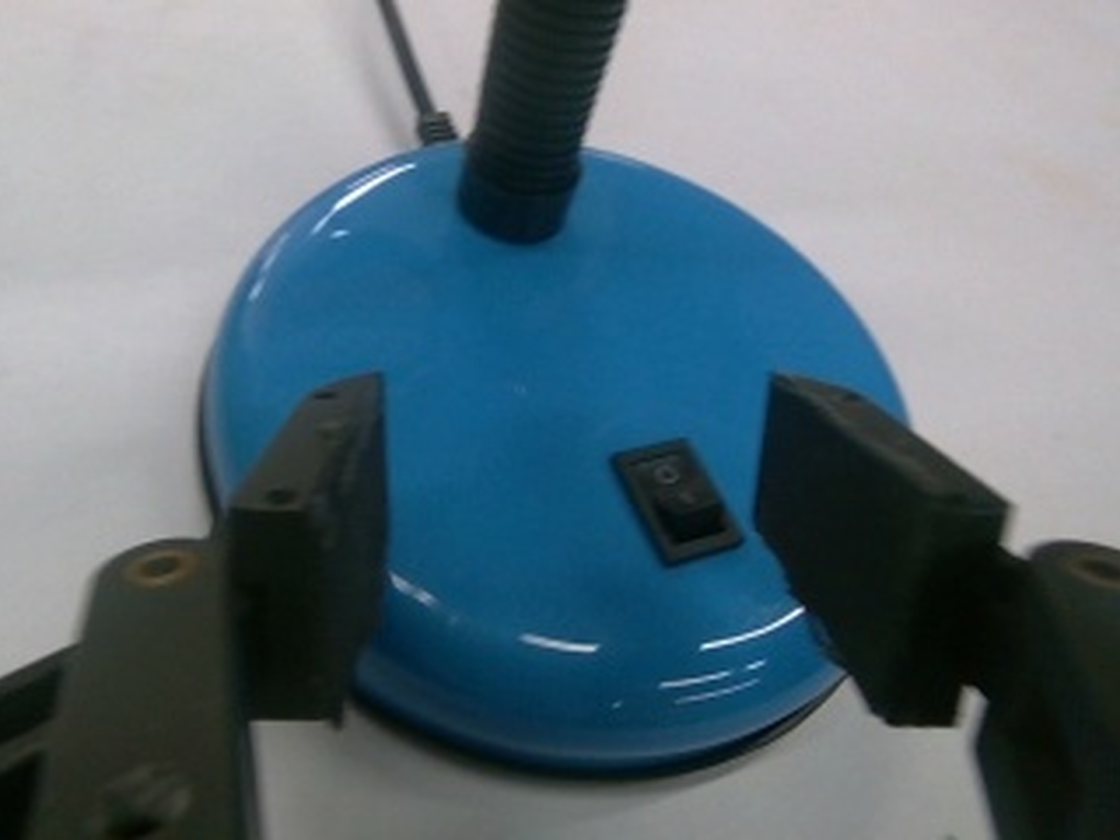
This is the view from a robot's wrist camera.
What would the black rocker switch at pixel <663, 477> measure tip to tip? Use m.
Approx. 0.020 m
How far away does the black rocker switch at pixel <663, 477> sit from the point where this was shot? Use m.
Approx. 0.127 m
